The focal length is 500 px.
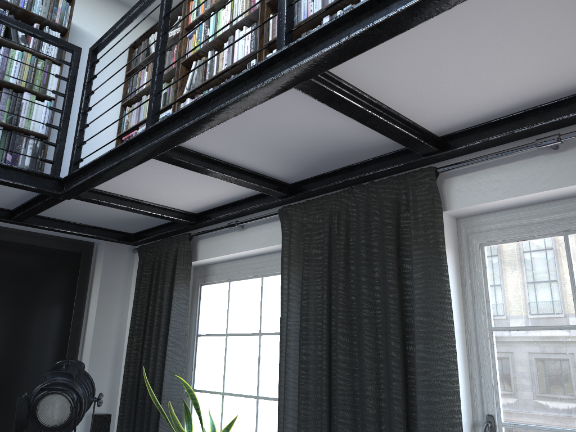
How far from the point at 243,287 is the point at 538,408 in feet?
5.88

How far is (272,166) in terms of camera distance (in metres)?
2.45

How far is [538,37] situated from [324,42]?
2.01ft

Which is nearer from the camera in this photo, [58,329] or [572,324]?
[572,324]

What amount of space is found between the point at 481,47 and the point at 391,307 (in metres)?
1.04

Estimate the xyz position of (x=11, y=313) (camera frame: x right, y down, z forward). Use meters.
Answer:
(-1.87, 0.79, 3.37)

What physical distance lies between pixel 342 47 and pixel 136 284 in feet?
8.99

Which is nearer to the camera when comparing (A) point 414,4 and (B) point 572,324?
(A) point 414,4

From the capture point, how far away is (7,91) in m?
3.30

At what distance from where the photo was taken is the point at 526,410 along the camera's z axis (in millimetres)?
1811

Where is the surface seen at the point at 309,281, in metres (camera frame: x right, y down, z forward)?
(0.10, 0.41, 2.38)

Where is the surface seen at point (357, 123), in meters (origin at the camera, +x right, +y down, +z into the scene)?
(0.28, -0.29, 1.98)

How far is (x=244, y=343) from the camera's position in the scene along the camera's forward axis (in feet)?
9.85

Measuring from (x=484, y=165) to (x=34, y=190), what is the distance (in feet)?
7.34

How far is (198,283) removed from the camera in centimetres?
344

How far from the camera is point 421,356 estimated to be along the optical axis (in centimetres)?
186

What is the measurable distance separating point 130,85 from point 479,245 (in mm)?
3177

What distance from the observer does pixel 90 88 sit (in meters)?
2.90

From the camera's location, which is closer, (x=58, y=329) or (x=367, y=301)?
(x=367, y=301)

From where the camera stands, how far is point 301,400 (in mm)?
2221

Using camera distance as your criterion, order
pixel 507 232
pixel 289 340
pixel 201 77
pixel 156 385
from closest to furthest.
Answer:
pixel 507 232
pixel 289 340
pixel 156 385
pixel 201 77

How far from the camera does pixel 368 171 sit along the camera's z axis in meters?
2.36

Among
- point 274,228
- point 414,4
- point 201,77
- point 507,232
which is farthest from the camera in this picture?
point 201,77
